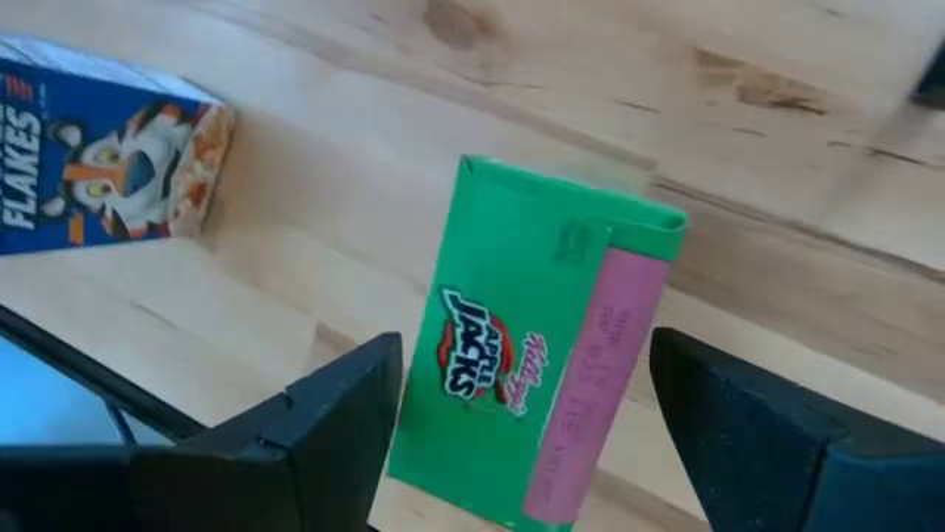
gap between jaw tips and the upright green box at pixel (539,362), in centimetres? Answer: ~2.1 cm.
